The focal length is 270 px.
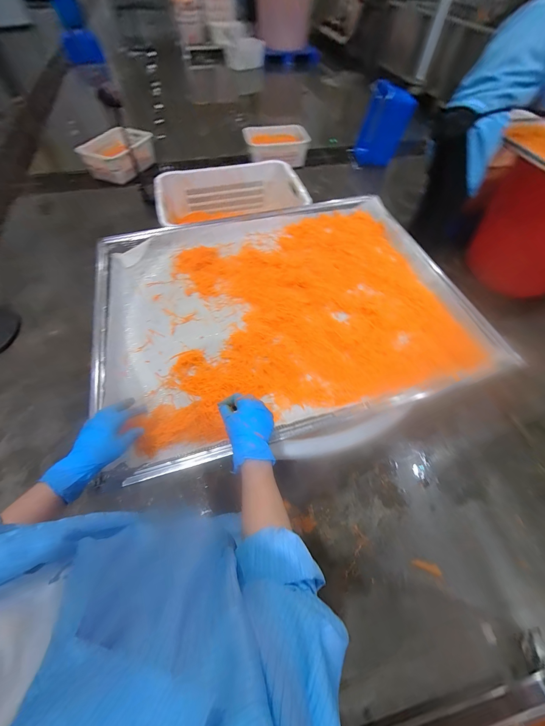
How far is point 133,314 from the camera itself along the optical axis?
29.63 inches

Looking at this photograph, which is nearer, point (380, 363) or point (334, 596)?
point (380, 363)

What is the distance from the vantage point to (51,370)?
1587 millimetres

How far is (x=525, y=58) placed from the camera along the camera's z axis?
1.312 metres

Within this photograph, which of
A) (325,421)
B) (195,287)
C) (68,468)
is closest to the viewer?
(68,468)

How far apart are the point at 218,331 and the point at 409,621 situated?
4.079 feet

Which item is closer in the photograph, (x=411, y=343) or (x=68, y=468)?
(x=68, y=468)

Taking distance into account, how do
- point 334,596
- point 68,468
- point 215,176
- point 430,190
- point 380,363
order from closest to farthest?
point 68,468 → point 380,363 → point 334,596 → point 215,176 → point 430,190

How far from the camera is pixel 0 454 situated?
1314 millimetres

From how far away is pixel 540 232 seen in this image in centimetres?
200.2

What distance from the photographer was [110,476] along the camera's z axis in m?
0.512

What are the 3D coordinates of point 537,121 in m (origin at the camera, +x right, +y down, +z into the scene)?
(1.395, -1.272, 1.441)

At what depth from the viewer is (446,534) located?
3.796 ft

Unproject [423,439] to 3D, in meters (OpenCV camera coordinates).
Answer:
(0.776, 0.396, 1.409)

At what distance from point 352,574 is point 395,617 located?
0.188 m

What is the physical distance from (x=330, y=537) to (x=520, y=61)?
93.86 inches

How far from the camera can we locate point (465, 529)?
1.150m

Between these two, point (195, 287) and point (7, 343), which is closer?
point (195, 287)

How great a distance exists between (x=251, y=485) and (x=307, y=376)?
35.1 centimetres

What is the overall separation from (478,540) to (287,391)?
3.780ft

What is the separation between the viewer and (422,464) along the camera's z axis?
132.9cm

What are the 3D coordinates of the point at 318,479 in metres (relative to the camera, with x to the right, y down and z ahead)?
(0.199, 0.510, 1.197)

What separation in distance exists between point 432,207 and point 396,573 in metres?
2.246
